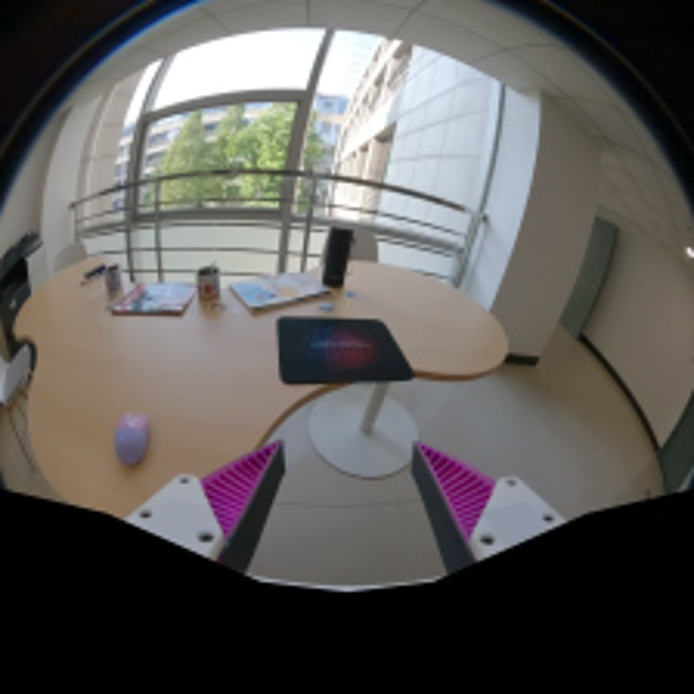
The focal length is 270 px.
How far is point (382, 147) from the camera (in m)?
1.98
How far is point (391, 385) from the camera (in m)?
1.71
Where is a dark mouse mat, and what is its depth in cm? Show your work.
Location: (345, 348)
Opposite edges: (280, 350), (398, 350)
Size in pixels = 398 - 280 = 118 px
Real size ≈ 28.6 cm
Distance = focal length * real size / size in pixels = 270 * 28.6 / 118 = 65.4 cm
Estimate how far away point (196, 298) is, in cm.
72.0
